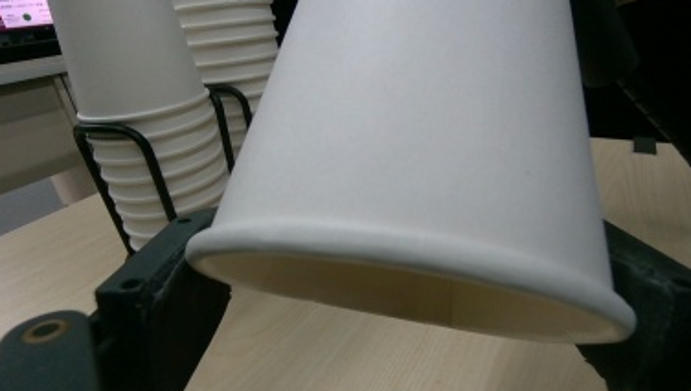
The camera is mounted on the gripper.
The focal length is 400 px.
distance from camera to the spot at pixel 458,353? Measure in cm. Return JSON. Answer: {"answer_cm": 22.2}
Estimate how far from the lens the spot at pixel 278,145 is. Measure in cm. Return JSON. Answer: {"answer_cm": 6.6}
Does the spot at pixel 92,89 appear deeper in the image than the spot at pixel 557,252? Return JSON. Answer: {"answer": true}
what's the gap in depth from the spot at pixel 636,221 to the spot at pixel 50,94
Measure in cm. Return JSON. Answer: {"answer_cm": 101.0}
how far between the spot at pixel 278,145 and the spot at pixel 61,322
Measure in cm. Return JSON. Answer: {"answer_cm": 4.4}
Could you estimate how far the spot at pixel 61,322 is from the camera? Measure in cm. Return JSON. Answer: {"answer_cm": 6.3}
